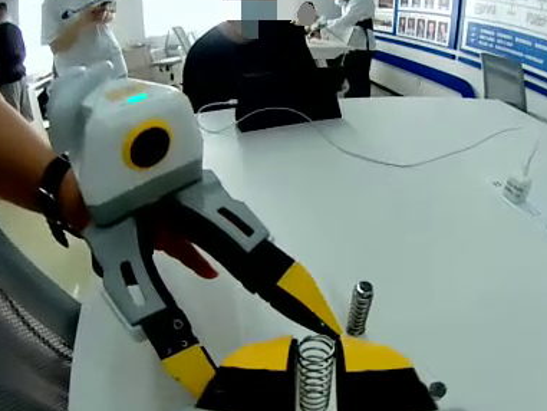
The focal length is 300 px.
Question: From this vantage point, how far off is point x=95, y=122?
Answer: 0.121 metres.

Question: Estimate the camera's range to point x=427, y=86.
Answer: 2.724 metres.

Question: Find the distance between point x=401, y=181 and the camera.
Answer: 0.413 metres.

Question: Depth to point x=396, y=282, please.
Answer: 0.267 metres.

